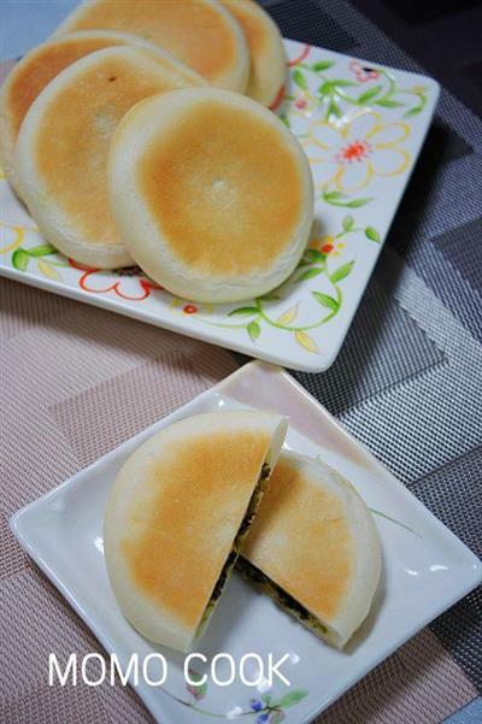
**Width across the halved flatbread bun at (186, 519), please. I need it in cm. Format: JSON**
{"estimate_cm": 5.2}

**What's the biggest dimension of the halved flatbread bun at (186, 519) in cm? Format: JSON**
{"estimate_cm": 8.8}

